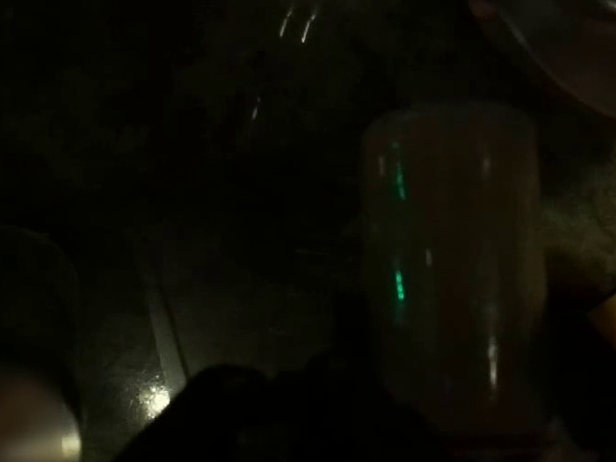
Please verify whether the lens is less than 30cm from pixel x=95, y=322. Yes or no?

Yes.

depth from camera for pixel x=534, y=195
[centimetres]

Looks like 14.7cm.

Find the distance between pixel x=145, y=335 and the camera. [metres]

The camera is 0.222m from pixel x=145, y=335.

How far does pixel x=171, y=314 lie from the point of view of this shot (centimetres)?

That's 22.3cm.

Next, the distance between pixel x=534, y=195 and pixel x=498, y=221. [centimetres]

Around 1.5cm, point to point.

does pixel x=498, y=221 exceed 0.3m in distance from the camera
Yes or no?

No.

